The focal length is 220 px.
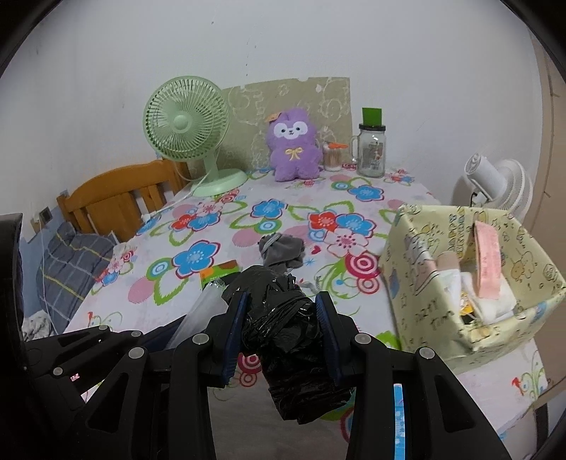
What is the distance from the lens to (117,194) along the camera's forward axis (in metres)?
0.718

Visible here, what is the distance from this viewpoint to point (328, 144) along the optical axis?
561 millimetres

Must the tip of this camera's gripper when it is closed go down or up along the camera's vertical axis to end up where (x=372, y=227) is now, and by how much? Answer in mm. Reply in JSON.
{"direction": "up", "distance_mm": 62}

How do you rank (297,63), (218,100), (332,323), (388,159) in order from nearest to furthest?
(332,323) < (218,100) < (297,63) < (388,159)

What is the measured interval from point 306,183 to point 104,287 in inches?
19.90

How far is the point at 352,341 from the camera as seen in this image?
75mm

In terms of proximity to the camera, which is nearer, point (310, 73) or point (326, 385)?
point (326, 385)

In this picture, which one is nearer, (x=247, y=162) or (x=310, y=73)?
(x=310, y=73)

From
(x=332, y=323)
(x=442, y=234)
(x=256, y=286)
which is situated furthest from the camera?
(x=442, y=234)

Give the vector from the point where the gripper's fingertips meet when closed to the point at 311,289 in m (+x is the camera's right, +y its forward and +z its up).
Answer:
(0.035, 0.127, -0.019)

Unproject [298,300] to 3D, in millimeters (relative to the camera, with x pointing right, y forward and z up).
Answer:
(9, 113, -31)

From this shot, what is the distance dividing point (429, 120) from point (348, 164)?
344mm

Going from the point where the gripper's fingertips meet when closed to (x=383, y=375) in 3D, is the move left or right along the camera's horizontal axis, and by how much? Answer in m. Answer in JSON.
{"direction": "right", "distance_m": 0.032}

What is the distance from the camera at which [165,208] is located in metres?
0.523

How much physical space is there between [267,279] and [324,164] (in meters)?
0.541

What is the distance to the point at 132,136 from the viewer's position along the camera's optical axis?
24.05 inches

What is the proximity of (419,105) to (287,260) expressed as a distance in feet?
2.195

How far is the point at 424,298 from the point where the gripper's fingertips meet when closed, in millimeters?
105

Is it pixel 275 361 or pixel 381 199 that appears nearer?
pixel 275 361

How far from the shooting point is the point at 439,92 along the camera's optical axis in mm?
442

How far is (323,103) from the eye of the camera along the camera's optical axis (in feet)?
1.787

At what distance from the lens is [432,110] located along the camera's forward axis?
0.489m

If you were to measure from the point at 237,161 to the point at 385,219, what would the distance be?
20.14 inches

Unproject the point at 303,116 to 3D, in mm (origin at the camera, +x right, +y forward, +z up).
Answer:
(63, 543, 357)

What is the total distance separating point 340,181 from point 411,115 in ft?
1.215

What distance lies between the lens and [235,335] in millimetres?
84

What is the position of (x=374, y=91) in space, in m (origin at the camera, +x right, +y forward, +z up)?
(0.279, 0.496, 0.457)
